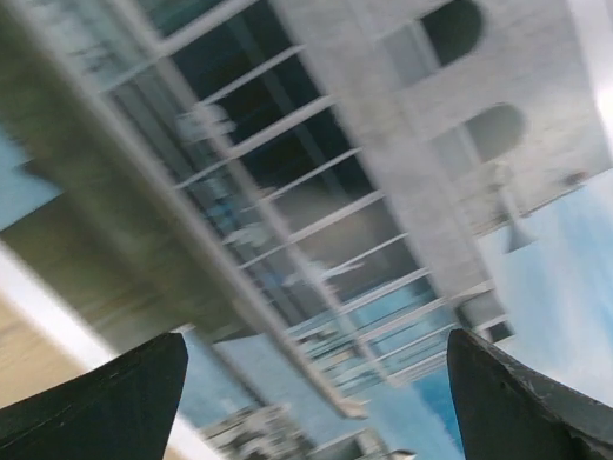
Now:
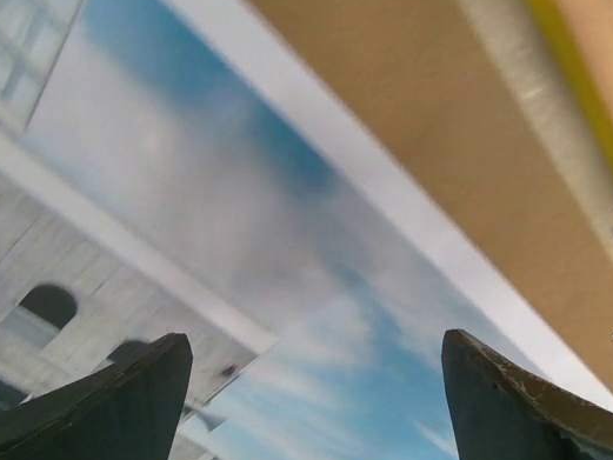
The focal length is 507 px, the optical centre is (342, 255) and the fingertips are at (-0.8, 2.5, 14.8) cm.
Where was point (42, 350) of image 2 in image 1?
[407, 89]
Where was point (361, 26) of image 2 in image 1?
out of view
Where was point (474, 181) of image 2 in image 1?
out of view
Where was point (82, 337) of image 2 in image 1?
[460, 85]
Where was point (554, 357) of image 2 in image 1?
out of view
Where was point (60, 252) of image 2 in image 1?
out of view
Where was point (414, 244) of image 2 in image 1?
out of view
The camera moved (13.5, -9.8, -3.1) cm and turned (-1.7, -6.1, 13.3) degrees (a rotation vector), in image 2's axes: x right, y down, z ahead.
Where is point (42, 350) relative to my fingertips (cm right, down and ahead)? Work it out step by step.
Same point in image 1: (407, 89)
Lens distortion: small
Without the rotation = (407, 89) rotated by (1.7, 6.1, -13.3) degrees = (420, 52)
Shift in x = 420 - 42 = 378 px
Pixels from centre = 420 - 342 = 78 px
Depth = (focal length * move right - pixels from centre * move ahead) / shift = (507 * 13.5 - 78 * (-3.1)) / 378 = (6844.5 - (-241.8)) / 378 = 7086.3 / 378 = 18.7 cm
Right of the camera = (x - centre x) * depth / focal length = (42 - 342) * 18.7 / 507 = -11.1 cm
Down from the camera = (y - centre y) * depth / focal length = (350 - 255) * 18.7 / 507 = 3.5 cm
Offset = (right, down, depth) - fingertips = (-11.1, 3.5, 18.7) - (-0.8, 2.5, 14.8) = (-10.3, 1.0, 3.9) cm
If I closed now, would that point be between the fingertips? no
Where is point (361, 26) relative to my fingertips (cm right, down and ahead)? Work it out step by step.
Same point in image 1: out of view, so can't triangulate
Estimated depth: about 14.0 cm
Right of the camera = (x - centre x) * depth / focal length = (361 - 342) * 14.0 / 507 = 0.5 cm
Down from the camera = (y - centre y) * depth / focal length = (26 - 255) * 14.0 / 507 = -6.3 cm
Offset = (right, down, depth) - fingertips = (0.5, -6.3, 14.0) - (-0.8, 2.5, 14.8) = (1.3, -8.8, -0.8) cm
If I closed now, would that point be between the fingertips? no
